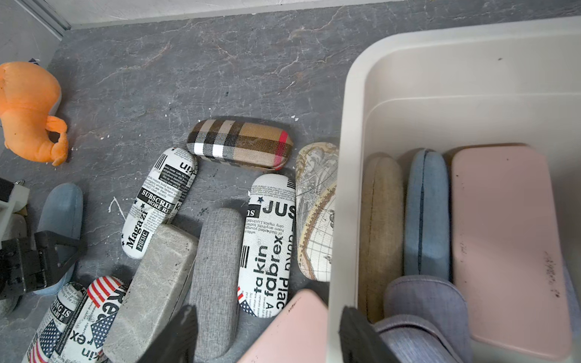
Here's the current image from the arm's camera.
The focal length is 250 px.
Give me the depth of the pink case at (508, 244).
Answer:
Estimated at 23.0 centimetres.
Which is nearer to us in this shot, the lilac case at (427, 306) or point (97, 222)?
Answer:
The lilac case at (427, 306), it seems.
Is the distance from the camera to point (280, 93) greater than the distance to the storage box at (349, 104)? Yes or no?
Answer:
yes
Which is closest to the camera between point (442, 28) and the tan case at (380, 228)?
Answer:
The tan case at (380, 228) is closer.
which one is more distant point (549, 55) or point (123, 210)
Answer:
Point (123, 210) lies farther out.
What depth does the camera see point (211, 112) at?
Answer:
I'd say 41.4 centimetres.
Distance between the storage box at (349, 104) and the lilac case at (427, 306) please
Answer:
The distance is about 15.5 centimetres.
